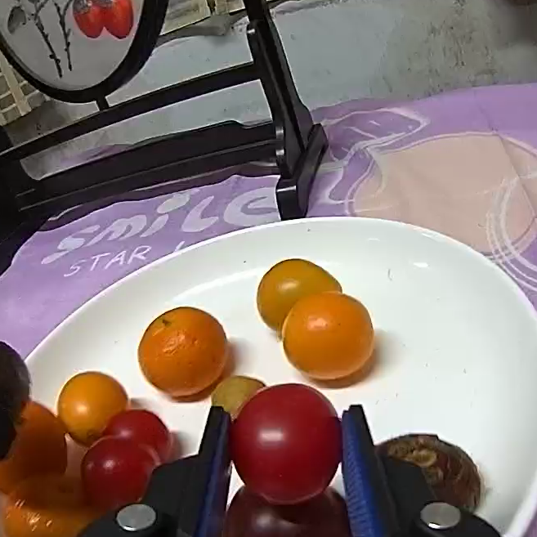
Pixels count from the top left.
Input: With fake shallow focus locked on the nearest part of the scene, which of the red cherry tomato located at (284, 433) or the smaller orange located at (329, 326) would look softer?
Output: the smaller orange
Input: If fog creeps into the image from the bottom edge, which of the red cherry tomato located at (284, 433) or the smaller orange located at (329, 326) is swallowed first?
Output: the red cherry tomato
